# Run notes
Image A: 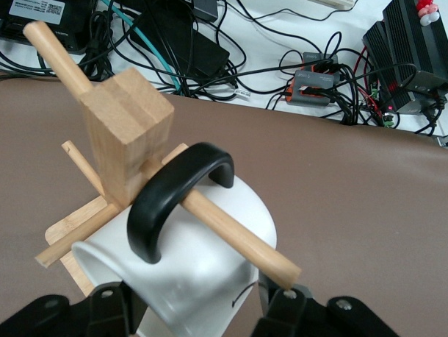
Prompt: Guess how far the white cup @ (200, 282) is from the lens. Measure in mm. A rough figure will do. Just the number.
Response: 128

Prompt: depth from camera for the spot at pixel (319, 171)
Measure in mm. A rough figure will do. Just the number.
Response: 551

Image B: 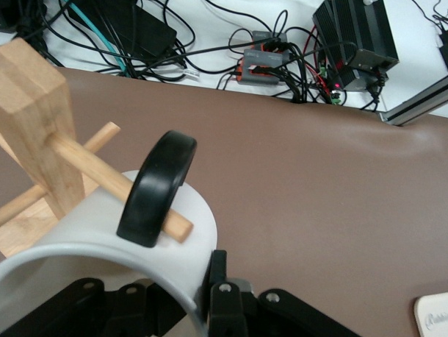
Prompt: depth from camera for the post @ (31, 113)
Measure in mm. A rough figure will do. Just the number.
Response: 110

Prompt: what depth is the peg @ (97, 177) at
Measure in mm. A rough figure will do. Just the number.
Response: 135

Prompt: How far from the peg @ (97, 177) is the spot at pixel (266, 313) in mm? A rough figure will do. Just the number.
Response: 96

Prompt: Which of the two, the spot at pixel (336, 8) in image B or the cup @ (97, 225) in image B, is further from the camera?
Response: spot at pixel (336, 8) in image B

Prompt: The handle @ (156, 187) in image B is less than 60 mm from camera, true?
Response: Nope.

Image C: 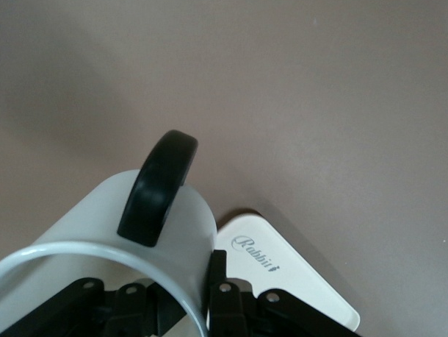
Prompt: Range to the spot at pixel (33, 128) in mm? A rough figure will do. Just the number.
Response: 315

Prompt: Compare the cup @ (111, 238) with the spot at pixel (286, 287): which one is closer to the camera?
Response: cup @ (111, 238)

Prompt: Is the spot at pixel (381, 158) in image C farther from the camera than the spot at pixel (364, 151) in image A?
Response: Nope.

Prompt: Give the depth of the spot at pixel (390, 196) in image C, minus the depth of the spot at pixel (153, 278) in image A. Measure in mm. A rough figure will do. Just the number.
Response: 282

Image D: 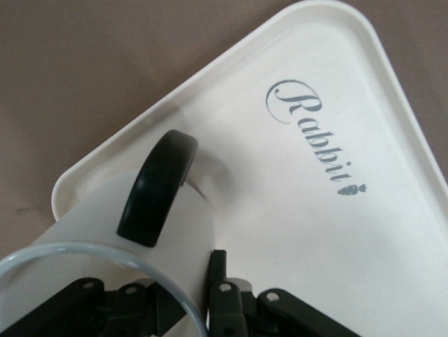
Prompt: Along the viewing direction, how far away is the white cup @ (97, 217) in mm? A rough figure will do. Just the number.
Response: 115

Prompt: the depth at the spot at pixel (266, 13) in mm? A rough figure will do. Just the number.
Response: 151

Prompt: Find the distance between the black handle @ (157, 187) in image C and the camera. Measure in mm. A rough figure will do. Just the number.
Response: 105

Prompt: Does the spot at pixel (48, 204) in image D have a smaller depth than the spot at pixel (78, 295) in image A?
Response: Yep.

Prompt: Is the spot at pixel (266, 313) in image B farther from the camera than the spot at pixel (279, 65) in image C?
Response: Nope.

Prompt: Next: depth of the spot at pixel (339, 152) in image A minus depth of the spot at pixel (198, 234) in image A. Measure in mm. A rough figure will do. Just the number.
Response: 447

